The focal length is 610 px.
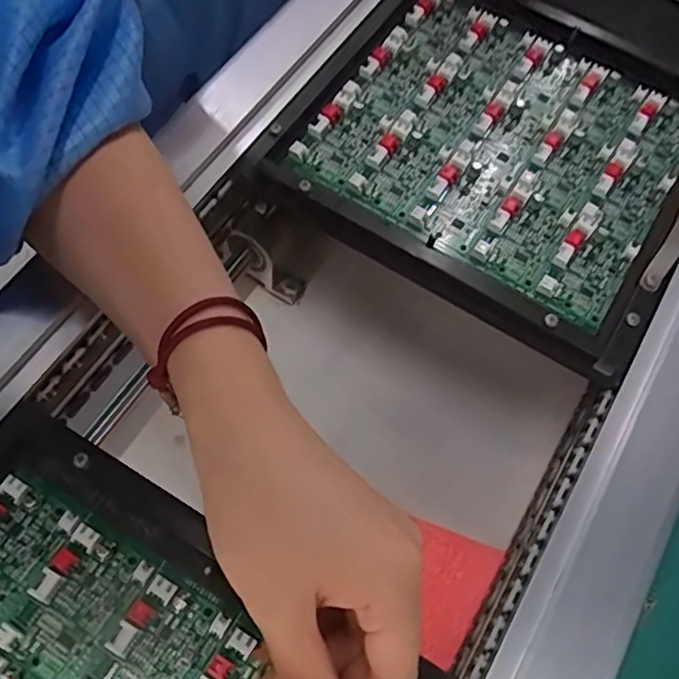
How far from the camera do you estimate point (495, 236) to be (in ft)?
1.105

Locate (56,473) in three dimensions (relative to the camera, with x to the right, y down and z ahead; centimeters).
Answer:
(-12.6, 6.0, 25.9)

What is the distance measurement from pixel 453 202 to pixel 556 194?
0.056m

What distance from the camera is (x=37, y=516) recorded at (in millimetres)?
249

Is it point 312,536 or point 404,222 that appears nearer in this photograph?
point 312,536

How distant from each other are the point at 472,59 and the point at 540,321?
16.6cm

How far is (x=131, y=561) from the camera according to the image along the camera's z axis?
0.803ft

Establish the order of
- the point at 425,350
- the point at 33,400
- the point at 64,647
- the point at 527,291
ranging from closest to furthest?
the point at 64,647 → the point at 33,400 → the point at 527,291 → the point at 425,350

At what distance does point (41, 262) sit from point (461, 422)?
264mm

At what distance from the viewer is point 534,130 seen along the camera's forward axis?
36.3 cm

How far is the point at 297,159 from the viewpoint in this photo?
348 mm

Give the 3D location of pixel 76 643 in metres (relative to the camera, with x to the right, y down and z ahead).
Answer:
(-0.107, 0.123, 0.227)

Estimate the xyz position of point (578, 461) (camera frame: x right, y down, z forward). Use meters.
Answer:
(0.112, 0.059, 0.287)

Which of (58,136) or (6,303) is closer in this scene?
(58,136)

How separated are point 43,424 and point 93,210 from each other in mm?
103

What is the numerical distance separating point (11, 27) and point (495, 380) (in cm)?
31.6

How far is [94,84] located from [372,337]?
23.3cm

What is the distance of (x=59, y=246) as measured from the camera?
25.2 cm

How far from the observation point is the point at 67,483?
0.844 feet

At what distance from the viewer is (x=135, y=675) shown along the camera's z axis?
0.224 metres

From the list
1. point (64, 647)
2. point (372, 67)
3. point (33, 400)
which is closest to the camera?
point (64, 647)

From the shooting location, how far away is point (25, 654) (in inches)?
8.79

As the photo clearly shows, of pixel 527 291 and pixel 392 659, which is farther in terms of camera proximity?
pixel 527 291
